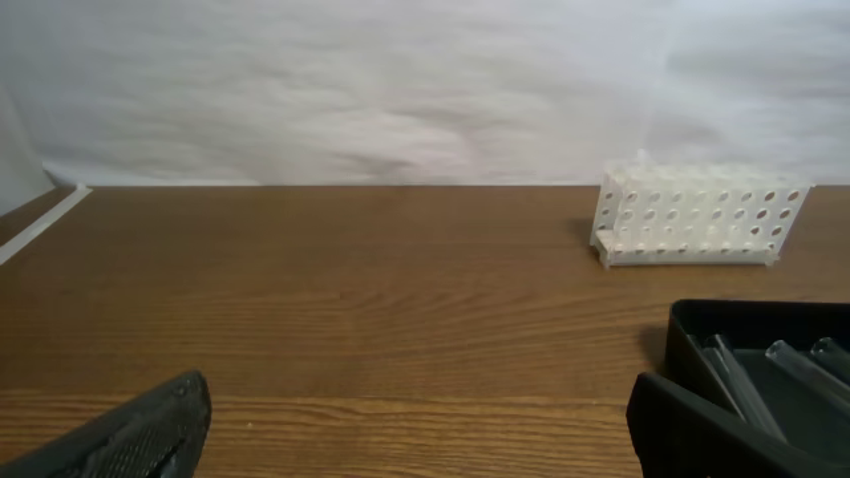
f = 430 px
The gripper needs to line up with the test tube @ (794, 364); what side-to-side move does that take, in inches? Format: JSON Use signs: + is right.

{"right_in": 10.6}

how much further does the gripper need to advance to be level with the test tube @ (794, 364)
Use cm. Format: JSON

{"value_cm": 18.9}

